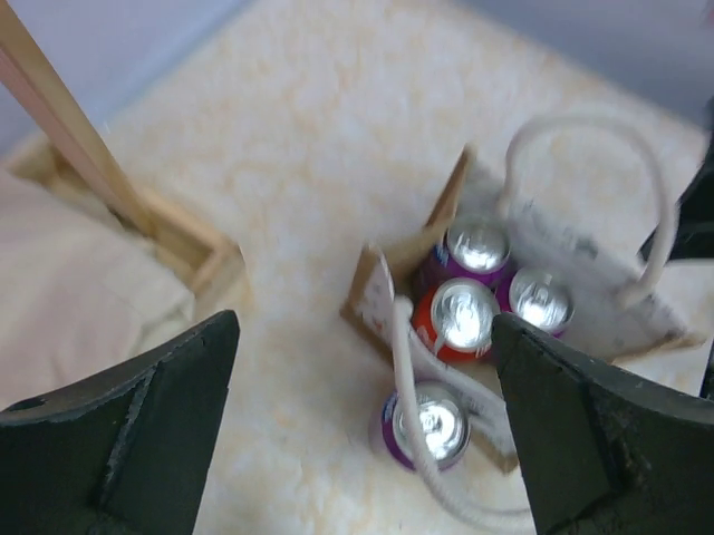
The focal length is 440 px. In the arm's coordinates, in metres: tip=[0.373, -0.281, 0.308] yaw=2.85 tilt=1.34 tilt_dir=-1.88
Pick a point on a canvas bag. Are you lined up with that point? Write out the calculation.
Canvas bag: pixel (623, 320)
Where the gripper would land, going straight down: (346, 425)
Gap right in the picture ≈ 0.215 m
Gap up in the picture ≈ 0.069 m
Picture right, in the arm's axes = (cos(yaw), sin(yaw)) = (cos(2.85), sin(2.85)) = (-0.958, 0.287)
Picture up, in the arm's axes = (-sin(yaw), cos(yaw)) = (-0.287, -0.958)
Move = gap right * picture right + gap up * picture up = 0.215 * (-0.958, 0.287) + 0.069 * (-0.287, -0.958) = (-0.226, -0.004) m
Goal = tip + move = (0.373, -0.281) + (-0.226, -0.004) = (0.147, -0.285) m
Distance to move = sqrt((-0.226)^2 + (-0.004)^2) = 0.226 m
Lined up (within 0.02 m)? 0.226 >= 0.02, so no
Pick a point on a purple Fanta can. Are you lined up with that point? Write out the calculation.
Purple Fanta can: pixel (474, 247)
Where the gripper would land, going straight down: (346, 425)
Gap right in the picture ≈ 0.098 m
Gap up in the picture ≈ 0.123 m
Picture right, in the arm's axes = (cos(yaw), sin(yaw)) = (cos(2.85), sin(2.85)) = (-0.958, 0.287)
Picture up, in the arm's axes = (-sin(yaw), cos(yaw)) = (-0.287, -0.958)
Move = gap right * picture right + gap up * picture up = 0.098 * (-0.958, 0.287) + 0.123 * (-0.287, -0.958) = (-0.129, -0.090) m
Goal = tip + move = (0.373, -0.281) + (-0.129, -0.090) = (0.244, -0.371) m
Distance to move = sqrt((-0.129)^2 + (-0.090)^2) = 0.157 m
Lined up (within 0.02 m)? 0.157 >= 0.02, so no
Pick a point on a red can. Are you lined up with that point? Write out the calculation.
Red can: pixel (452, 320)
Where the gripper would land, going straight down: (346, 425)
Gap right in the picture ≈ 0.075 m
Gap up in the picture ≈ 0.063 m
Picture right, in the arm's axes = (cos(yaw), sin(yaw)) = (cos(2.85), sin(2.85)) = (-0.958, 0.287)
Picture up, in the arm's axes = (-sin(yaw), cos(yaw)) = (-0.287, -0.958)
Move = gap right * picture right + gap up * picture up = 0.075 * (-0.958, 0.287) + 0.063 * (-0.287, -0.958) = (-0.090, -0.039) m
Goal = tip + move = (0.373, -0.281) + (-0.090, -0.039) = (0.283, -0.320) m
Distance to move = sqrt((-0.090)^2 + (-0.039)^2) = 0.098 m
Lined up (within 0.02 m)? 0.098 >= 0.02, so no
